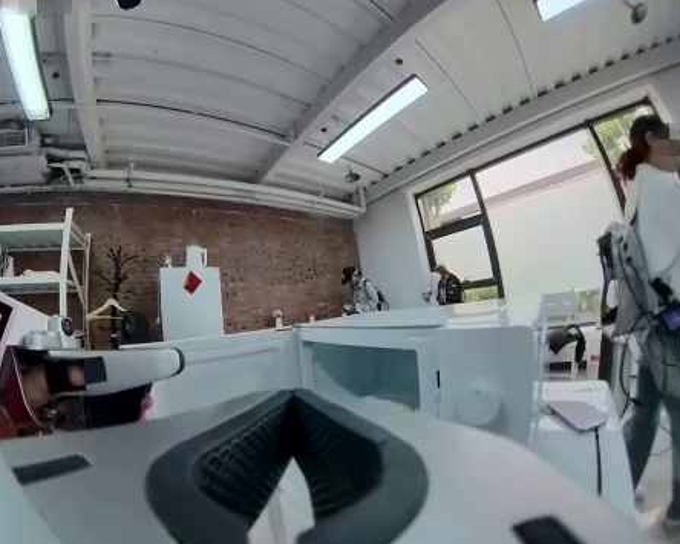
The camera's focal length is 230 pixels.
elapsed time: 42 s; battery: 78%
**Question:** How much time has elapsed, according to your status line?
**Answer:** 42 seconds

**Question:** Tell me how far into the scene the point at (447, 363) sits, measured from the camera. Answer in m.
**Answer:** About 0.23 m.

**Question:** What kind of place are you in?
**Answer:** You are in a bright indoor room with a brick wall, large windows and white furniture.

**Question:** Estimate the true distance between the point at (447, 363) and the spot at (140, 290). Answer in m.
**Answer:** About 2.58 m apart.

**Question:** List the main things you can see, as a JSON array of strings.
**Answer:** ["gripper", "white cabinet with an open compartment", "white shelving unit", "coat rack", "clothes hanger", "red diamond-shaped decoration", "ceiling lights", "windows", "brick wall", "people"]

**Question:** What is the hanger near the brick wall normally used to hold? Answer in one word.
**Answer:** Clothes

